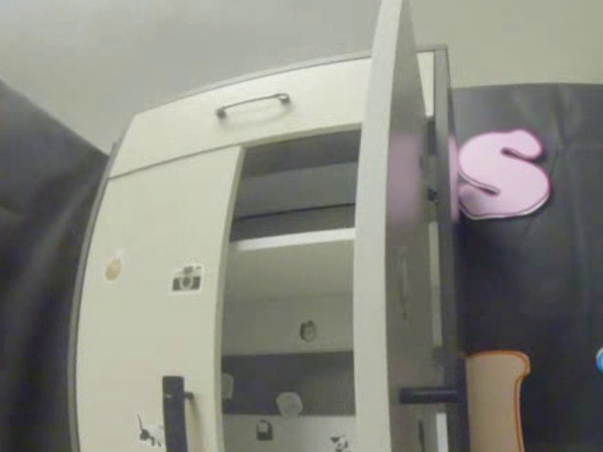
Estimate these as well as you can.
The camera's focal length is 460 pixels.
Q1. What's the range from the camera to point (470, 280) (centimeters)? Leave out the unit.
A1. 42.5

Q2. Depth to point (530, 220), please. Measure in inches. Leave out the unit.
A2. 17.0

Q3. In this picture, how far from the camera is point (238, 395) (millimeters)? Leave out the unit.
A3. 439

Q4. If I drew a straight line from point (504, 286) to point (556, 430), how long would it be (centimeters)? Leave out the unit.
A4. 17.5

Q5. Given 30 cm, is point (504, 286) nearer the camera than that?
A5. no

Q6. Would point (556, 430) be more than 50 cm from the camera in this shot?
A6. no

